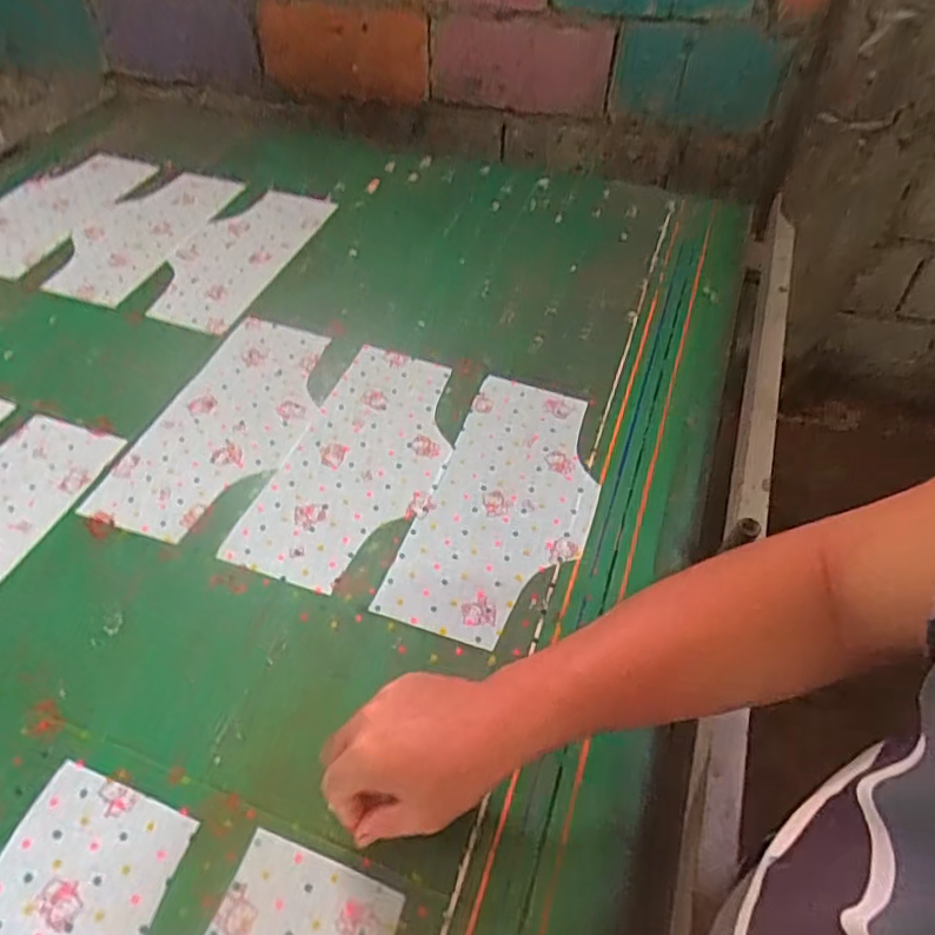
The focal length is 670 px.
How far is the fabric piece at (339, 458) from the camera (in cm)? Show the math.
Opposite edges: (436, 364), (282, 580)
Physical span ≈ 28.4 cm
Span in pixels = √((436 − 282)² + (580 − 364)²) = 265 px
Depth = focal length × physical span / span in pixels = 670 × 28.4 / 265 = 71.8 cm
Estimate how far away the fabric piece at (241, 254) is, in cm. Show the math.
Opposite edges: (147, 314), (335, 205)
Physical span ≈ 31.0 cm
Span in pixels = √((335 − 147)² + (314 − 205)²) = 217 px
Depth = focal length × physical span / span in pixels = 670 × 31.0 / 217 = 95.7 cm
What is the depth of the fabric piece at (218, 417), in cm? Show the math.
Opposite edges: (313, 333), (137, 533)
Physical span ≈ 29.9 cm
Span in pixels = √((313 − 137)² + (533 − 333)²) = 266 px
Depth = focal length × physical span / span in pixels = 670 × 29.9 / 266 = 75.3 cm
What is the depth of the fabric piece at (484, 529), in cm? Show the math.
Opposite edges: (567, 395), (444, 636)
Physical span ≈ 27.4 cm
Span in pixels = √((567 − 444)² + (636 − 395)²) = 271 px
Depth = focal length × physical span / span in pixels = 670 × 27.4 / 271 = 67.7 cm
